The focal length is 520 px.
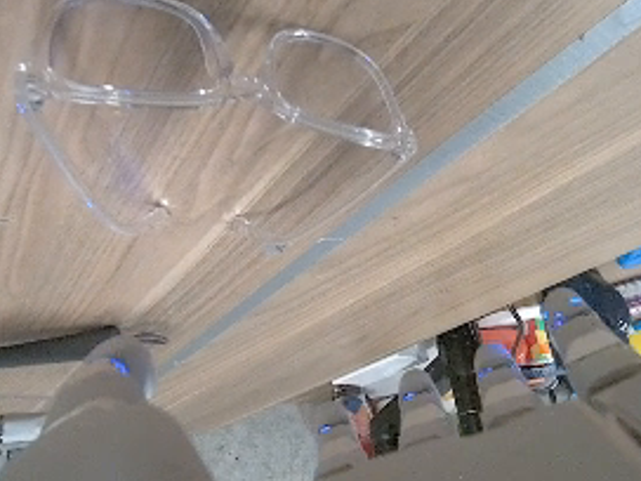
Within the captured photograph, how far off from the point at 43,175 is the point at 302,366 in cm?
42.8

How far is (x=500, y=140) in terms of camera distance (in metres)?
0.29

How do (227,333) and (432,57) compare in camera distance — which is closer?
(432,57)

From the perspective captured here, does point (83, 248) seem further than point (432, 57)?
Yes

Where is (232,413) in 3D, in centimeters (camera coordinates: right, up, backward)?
(-14.7, -26.5, -83.7)

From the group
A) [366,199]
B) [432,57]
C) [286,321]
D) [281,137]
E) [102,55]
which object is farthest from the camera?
[286,321]

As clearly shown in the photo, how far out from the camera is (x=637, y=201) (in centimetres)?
38.1

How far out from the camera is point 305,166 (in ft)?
0.94

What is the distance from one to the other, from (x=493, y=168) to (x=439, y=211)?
0.154 ft

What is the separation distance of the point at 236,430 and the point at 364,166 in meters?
0.82

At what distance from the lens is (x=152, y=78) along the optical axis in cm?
22.2

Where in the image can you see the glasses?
[208,107]

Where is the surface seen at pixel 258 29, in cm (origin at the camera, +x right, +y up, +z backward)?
(-2.4, 7.3, -21.1)

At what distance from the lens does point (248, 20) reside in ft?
0.68

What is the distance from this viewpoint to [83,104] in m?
0.23

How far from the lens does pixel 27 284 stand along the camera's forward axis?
1.168 ft

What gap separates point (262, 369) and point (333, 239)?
304 mm

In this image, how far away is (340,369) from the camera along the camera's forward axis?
0.67 meters
